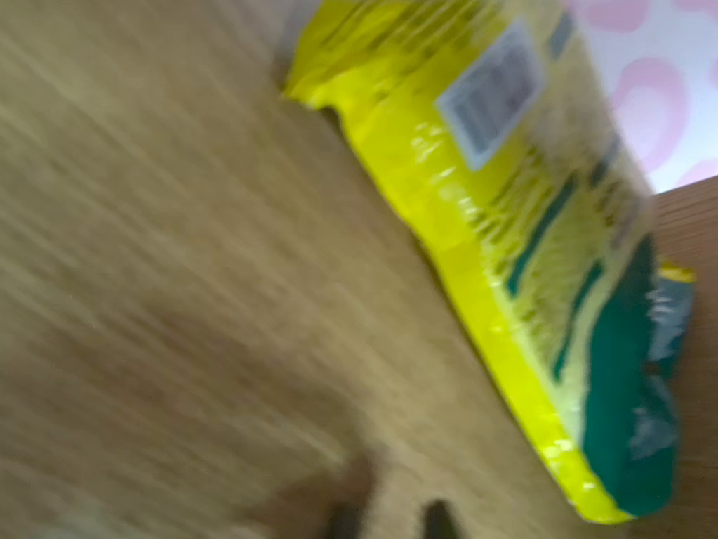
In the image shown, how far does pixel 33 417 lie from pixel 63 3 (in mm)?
59

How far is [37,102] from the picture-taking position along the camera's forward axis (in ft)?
0.24

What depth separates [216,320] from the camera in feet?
0.27

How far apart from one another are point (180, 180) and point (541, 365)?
0.09m

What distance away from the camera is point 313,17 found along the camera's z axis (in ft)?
0.34

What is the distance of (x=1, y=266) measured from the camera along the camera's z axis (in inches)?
2.64

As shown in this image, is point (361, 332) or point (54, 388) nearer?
point (54, 388)

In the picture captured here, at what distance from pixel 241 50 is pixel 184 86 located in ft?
0.05

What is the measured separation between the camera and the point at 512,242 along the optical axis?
0.11 meters

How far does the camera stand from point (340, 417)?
0.10 m

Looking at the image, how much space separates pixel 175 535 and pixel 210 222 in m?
0.05

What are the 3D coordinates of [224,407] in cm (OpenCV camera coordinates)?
(-2.3, 2.2, 8.2)

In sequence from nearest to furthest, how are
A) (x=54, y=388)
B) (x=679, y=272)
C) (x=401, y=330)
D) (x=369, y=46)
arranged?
(x=54, y=388) → (x=369, y=46) → (x=401, y=330) → (x=679, y=272)

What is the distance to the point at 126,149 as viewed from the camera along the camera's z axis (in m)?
0.08

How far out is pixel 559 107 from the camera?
0.13m

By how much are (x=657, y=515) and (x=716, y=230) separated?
4.50 inches

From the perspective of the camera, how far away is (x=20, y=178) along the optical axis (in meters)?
0.07

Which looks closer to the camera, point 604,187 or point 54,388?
point 54,388

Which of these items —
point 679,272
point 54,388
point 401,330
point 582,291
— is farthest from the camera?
point 679,272

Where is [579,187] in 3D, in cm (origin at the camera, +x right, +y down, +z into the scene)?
(6.6, -2.3, 13.7)

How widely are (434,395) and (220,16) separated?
9.1 cm

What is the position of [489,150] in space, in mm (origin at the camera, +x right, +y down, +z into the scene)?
(31, -26, 108)

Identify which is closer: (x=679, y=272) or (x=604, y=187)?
(x=604, y=187)
